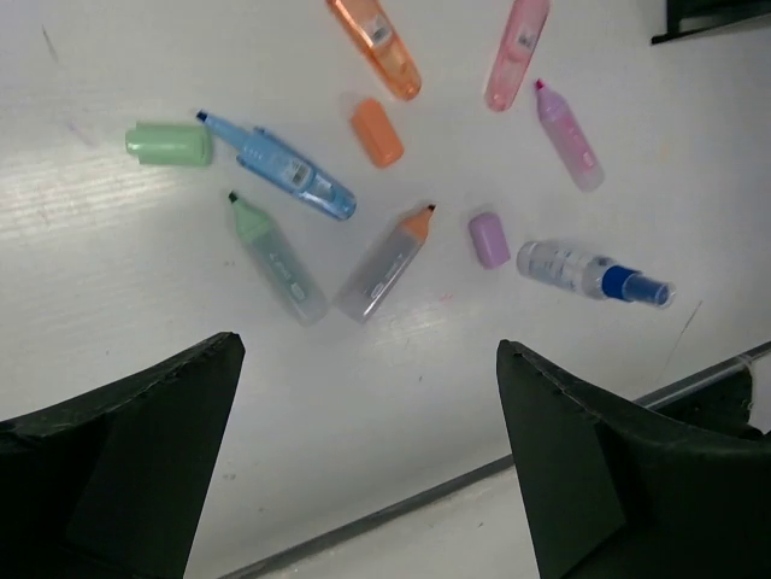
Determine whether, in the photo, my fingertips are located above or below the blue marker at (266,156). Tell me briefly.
The fingertips appear below the blue marker at (266,156) in the photo.
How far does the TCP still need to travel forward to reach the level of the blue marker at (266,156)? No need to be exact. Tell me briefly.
Still 7 inches.
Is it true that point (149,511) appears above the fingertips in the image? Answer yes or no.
No.
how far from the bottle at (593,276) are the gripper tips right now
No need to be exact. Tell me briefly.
It measures 9 inches.
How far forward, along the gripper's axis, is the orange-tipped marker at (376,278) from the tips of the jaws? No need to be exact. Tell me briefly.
Roughly 6 inches.
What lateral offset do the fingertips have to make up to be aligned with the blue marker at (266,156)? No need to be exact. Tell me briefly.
From here, 3 inches left.
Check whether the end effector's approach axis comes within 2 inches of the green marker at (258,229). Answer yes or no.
No
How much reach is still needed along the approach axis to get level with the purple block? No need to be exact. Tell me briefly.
Around 7 inches to go.
